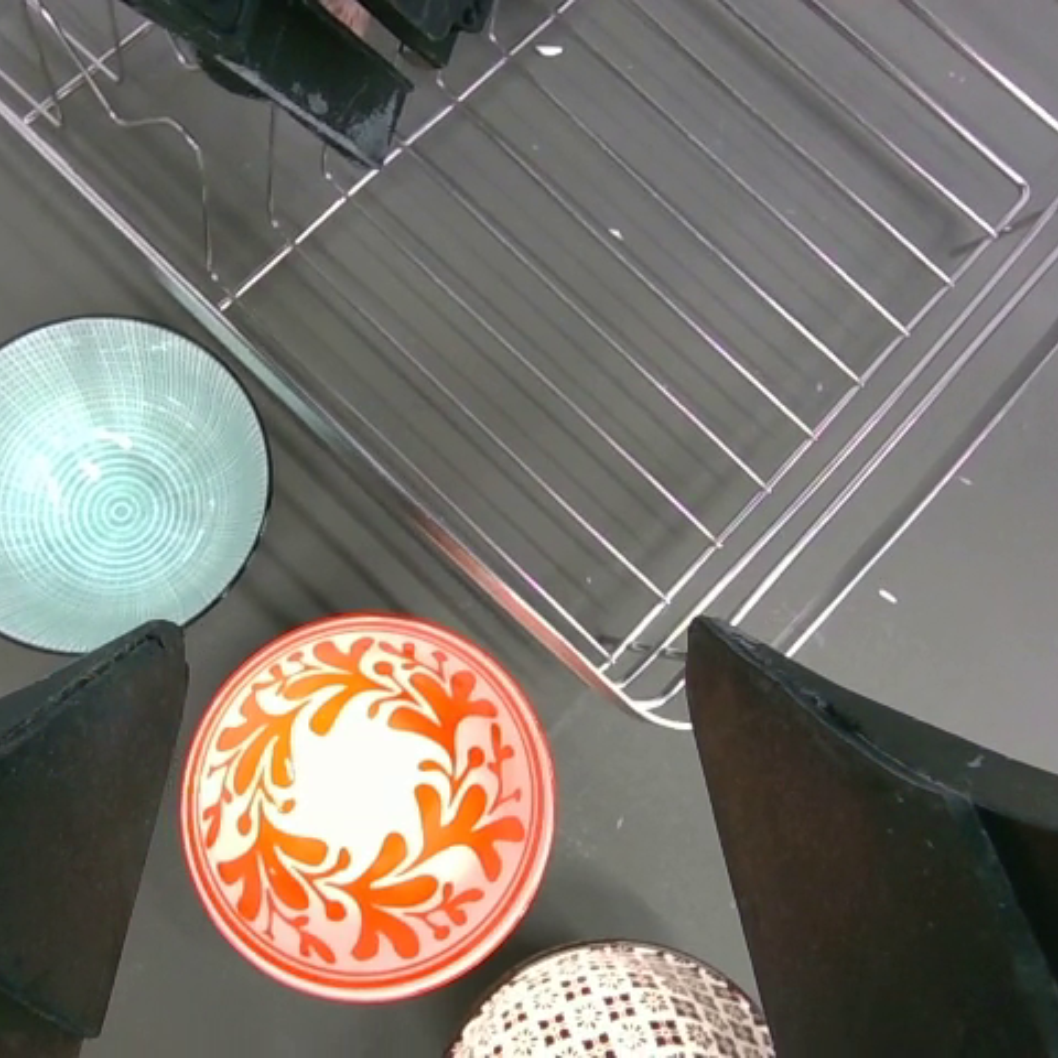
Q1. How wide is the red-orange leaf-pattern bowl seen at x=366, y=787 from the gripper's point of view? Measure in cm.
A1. 11.4 cm

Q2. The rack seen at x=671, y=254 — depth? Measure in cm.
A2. 36.4 cm

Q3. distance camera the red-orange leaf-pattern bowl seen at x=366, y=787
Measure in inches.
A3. 12.1 in

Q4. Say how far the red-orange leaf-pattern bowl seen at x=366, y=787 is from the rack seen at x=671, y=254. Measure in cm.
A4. 25.0 cm

